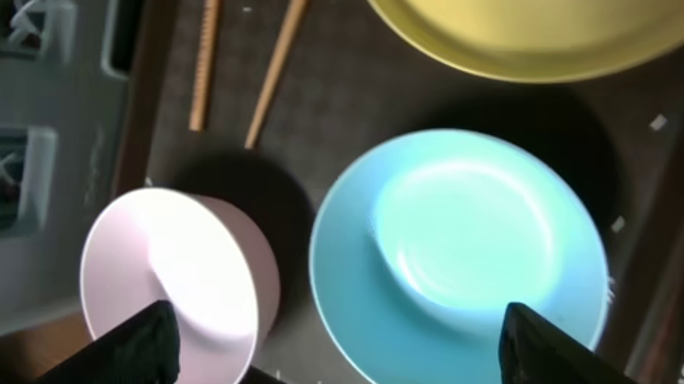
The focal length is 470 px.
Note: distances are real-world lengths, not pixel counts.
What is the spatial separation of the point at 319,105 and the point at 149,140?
12.0cm

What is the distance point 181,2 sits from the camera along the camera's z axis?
0.282 meters

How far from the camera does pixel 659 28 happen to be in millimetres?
195

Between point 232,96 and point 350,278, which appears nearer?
point 350,278

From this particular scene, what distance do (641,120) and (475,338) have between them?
0.126 metres

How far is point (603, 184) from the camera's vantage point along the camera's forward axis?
0.213 metres

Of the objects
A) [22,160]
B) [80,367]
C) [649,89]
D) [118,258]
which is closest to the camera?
[80,367]

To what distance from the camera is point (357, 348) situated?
219mm

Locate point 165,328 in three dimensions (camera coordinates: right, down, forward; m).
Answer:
(-0.033, 0.026, 0.089)

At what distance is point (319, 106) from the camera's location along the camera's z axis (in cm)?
25.8

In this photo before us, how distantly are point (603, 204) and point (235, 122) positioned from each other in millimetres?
198

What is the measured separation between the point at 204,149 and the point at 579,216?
0.683ft

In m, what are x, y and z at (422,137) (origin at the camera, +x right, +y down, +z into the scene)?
(0.033, -0.023, 0.196)

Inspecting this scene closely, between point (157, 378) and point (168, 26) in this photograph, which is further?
point (168, 26)

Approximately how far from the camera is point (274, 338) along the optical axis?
28.4 cm

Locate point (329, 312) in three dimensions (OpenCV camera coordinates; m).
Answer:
(-0.006, 0.055, 0.219)

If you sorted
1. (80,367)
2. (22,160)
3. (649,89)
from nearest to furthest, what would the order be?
(80,367) < (649,89) < (22,160)

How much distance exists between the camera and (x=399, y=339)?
235 mm

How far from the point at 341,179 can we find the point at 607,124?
0.121m

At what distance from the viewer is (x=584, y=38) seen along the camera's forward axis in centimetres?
20.8

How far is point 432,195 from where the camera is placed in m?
0.240

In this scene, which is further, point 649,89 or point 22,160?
point 22,160

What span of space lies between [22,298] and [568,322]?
291mm
